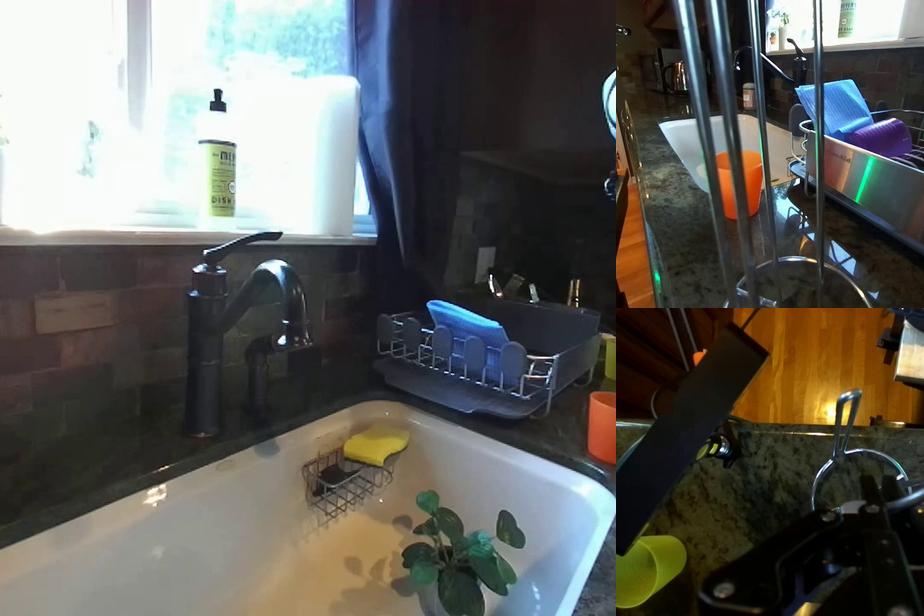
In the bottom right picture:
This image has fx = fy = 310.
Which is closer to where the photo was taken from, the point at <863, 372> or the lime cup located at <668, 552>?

lime cup located at <668, 552>

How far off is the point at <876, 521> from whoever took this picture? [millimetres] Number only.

113

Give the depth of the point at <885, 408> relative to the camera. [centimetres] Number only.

127.3

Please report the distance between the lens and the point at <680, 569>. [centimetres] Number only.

43.7

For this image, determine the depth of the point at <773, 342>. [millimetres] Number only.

1417

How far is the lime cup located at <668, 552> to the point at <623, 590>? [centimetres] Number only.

6.3

